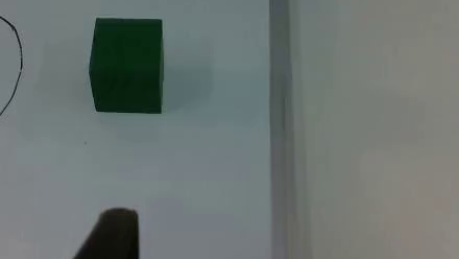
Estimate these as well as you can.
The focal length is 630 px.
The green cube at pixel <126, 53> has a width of 4.9 centimeters.
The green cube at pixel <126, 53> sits 43.6 centimeters from the camera.
